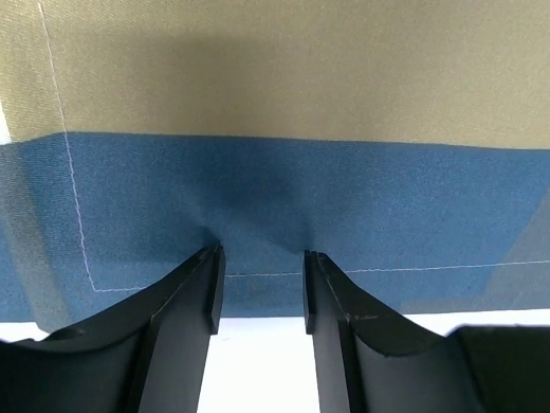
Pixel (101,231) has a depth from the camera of fourteen centimetres.
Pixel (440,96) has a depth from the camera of twelve centimetres.
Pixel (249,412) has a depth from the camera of twenty-three centimetres.
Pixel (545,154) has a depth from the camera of fourteen centimetres.
